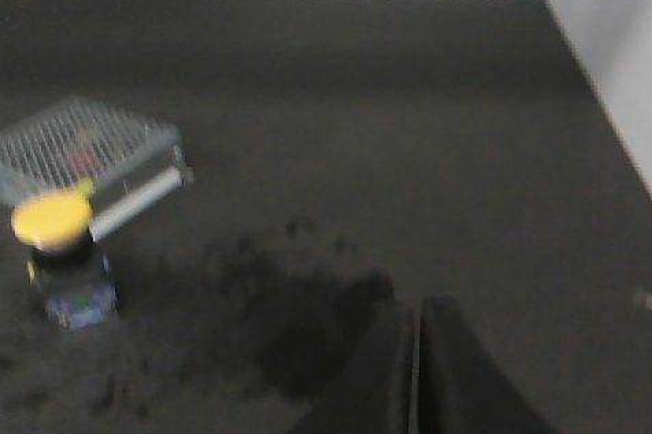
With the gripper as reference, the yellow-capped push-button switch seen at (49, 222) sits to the left.
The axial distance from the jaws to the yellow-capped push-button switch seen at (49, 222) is 23 cm.
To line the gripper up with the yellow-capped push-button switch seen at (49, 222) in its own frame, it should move 19 cm left and 8 cm down.
